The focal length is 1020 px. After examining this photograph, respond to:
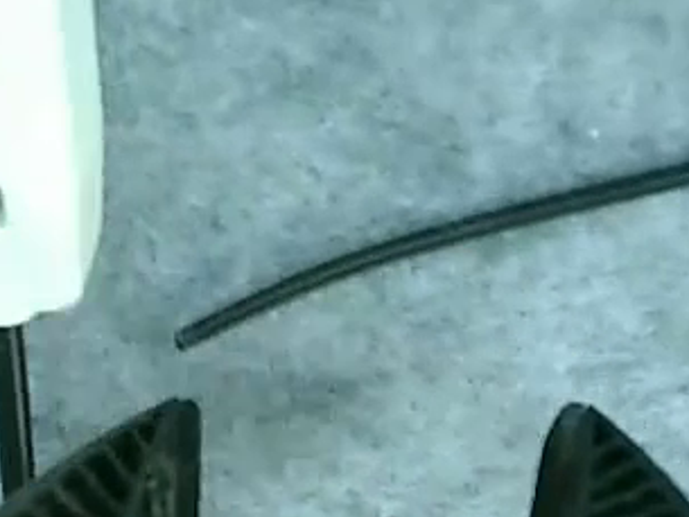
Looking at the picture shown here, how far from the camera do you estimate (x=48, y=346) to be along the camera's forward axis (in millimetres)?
154

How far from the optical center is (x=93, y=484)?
0.11 metres

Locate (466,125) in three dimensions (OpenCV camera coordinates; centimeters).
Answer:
(1.5, -1.7, 12.8)

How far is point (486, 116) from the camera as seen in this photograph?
127 millimetres

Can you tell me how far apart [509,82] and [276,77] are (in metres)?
0.03

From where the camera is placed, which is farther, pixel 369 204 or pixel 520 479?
pixel 520 479

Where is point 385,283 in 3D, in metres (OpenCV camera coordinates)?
(0.006, 0.004, 0.145)

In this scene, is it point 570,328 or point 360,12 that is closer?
point 360,12

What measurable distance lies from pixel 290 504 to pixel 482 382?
0.04 meters

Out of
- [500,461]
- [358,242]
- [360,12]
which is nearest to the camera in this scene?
[360,12]

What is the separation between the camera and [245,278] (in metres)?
0.14

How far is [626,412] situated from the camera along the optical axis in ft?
0.54

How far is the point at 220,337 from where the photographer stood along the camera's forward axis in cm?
15.3

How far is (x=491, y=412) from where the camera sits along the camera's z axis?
0.537 feet

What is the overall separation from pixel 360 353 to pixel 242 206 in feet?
0.11

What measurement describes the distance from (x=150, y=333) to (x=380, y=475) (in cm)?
4.9

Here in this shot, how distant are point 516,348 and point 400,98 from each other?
4.8 centimetres

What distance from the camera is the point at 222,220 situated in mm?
138

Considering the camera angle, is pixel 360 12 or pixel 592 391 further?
pixel 592 391

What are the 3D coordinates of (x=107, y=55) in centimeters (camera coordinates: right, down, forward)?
(-2.8, -2.4, 12.0)

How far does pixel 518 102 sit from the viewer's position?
12.5 cm

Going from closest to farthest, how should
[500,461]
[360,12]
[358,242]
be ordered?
[360,12] < [358,242] < [500,461]
